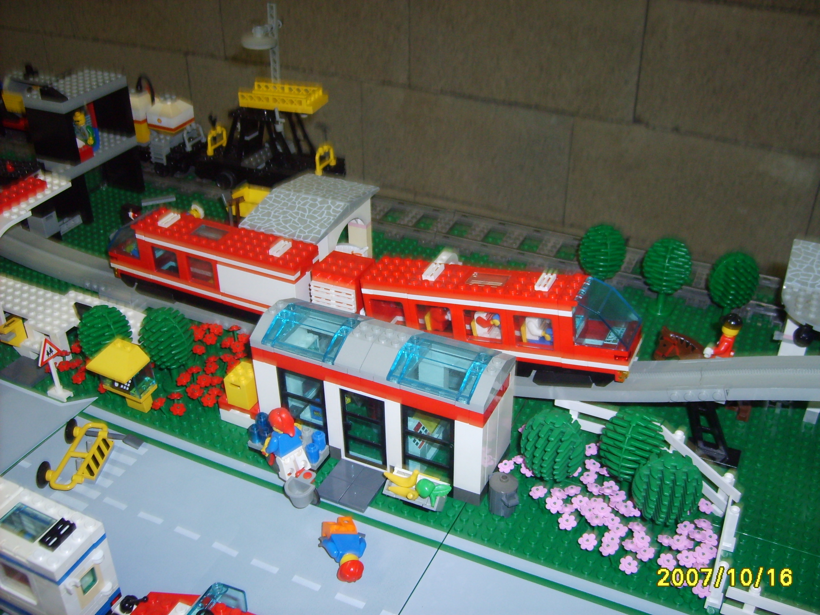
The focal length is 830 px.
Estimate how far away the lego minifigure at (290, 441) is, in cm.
48.6
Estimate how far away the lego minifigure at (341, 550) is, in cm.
43.8
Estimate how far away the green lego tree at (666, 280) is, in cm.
62.4
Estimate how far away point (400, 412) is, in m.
0.467
